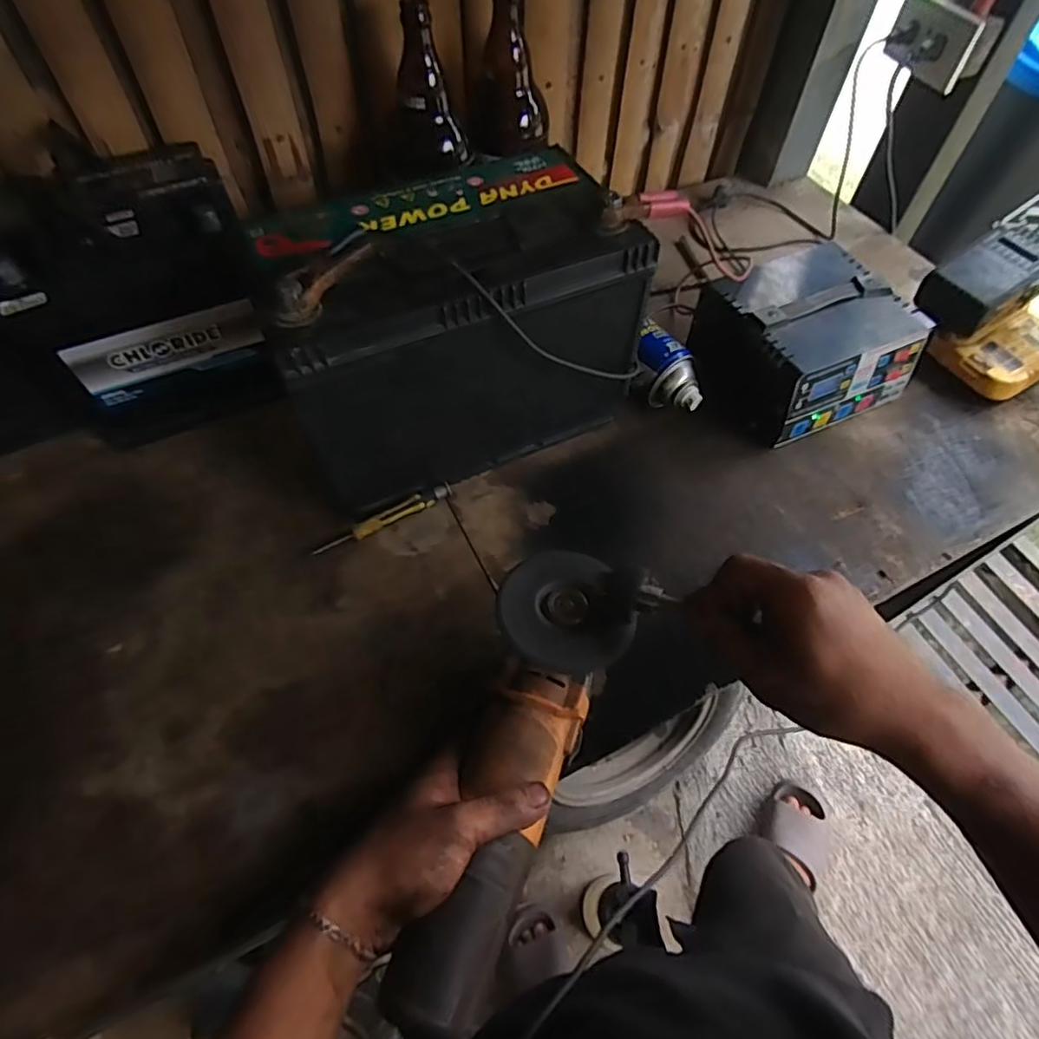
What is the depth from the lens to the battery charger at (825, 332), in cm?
60.9
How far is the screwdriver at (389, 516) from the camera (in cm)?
54.3
